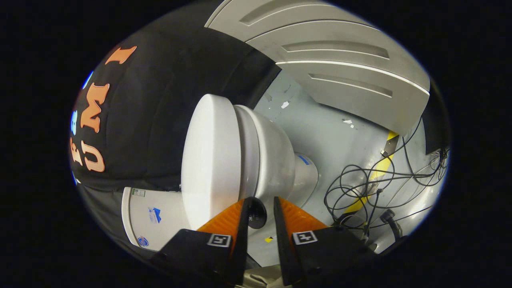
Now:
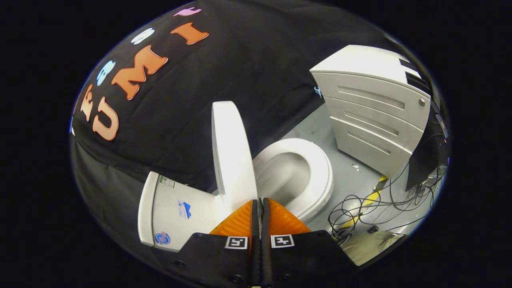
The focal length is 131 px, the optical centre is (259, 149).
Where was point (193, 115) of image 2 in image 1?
[152, 118]
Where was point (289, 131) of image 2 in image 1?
[261, 97]
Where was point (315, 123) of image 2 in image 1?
[287, 80]
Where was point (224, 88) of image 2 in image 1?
[169, 82]
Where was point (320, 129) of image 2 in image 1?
[293, 85]
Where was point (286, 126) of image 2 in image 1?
[257, 93]
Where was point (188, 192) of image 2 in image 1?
[157, 197]
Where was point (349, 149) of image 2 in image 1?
[330, 102]
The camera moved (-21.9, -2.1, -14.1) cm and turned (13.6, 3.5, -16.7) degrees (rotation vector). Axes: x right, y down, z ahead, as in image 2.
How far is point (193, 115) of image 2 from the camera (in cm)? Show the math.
Match in image 1: (152, 118)
Lens distortion: too large to triangulate
Depth by eye ≈ 78.3 cm
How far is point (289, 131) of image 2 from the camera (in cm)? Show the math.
Match in image 1: (261, 97)
Lens distortion: too large to triangulate
Depth by eye ≈ 117.7 cm
